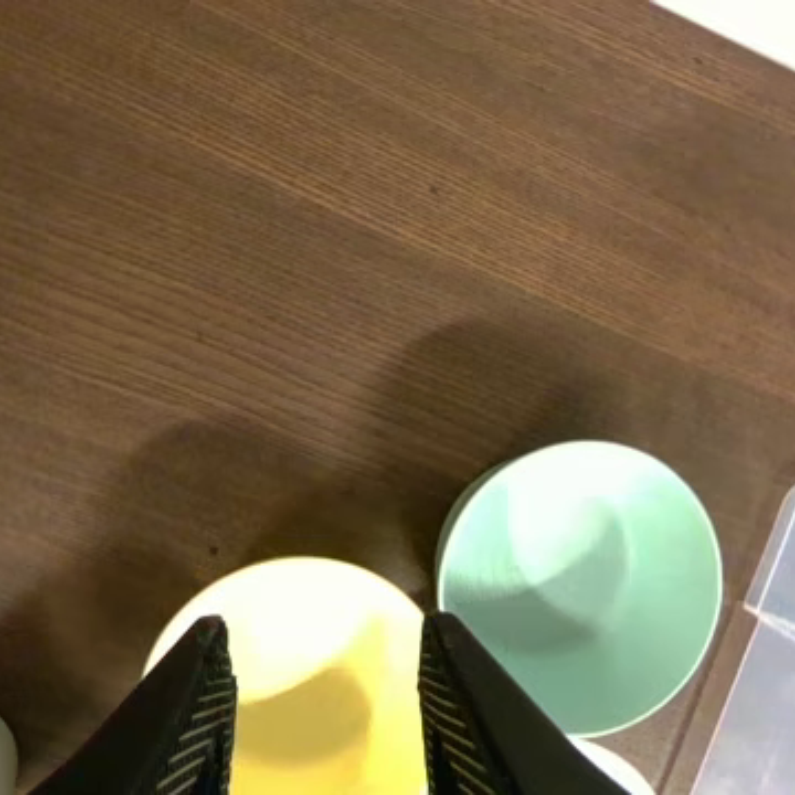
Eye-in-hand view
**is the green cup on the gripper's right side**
yes

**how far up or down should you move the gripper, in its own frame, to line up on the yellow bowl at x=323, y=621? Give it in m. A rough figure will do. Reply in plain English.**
It's 0.15 m down.

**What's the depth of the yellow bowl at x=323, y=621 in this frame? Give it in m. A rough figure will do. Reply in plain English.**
The yellow bowl at x=323, y=621 sits about 0.31 m away.

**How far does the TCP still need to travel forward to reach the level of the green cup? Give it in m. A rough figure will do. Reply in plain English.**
Approx. 0.20 m.

